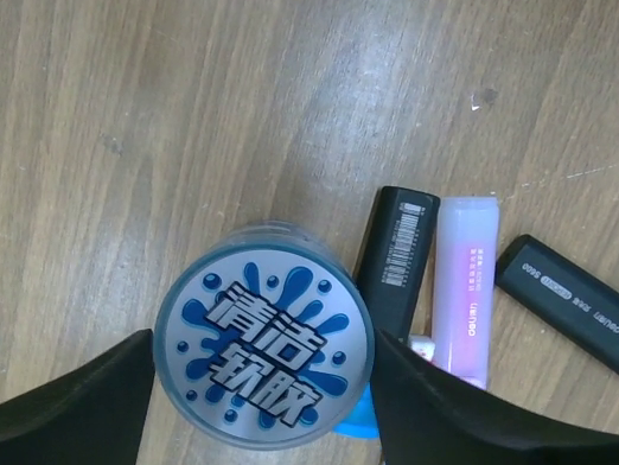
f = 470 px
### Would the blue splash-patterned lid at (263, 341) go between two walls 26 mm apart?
No.

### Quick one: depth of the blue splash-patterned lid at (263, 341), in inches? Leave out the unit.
5.2

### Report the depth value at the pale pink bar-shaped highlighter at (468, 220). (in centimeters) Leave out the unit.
18.2

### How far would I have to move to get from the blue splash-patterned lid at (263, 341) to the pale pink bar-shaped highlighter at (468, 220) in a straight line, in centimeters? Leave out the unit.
10.2

